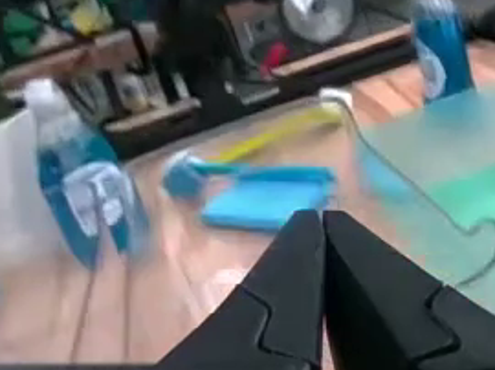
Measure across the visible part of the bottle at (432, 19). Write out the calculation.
Real size ≈ 4.3 cm
Endpoints: (414, 23), (461, 14)
Apparent size = √((461 - 414)² + (23 - 14)²) = 48 px
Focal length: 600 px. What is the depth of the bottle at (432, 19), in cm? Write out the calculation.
Depth = focal length · real size / apparent size = 600 · 4.3 / 48 = 53.8 cm
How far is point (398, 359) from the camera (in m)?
0.063
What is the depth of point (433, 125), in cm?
47.9
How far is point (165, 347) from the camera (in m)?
0.399
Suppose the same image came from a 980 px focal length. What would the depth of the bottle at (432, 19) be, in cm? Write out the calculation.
Depth = focal length · real size / apparent size = 980 · 4.3 / 48 = 87.8 cm
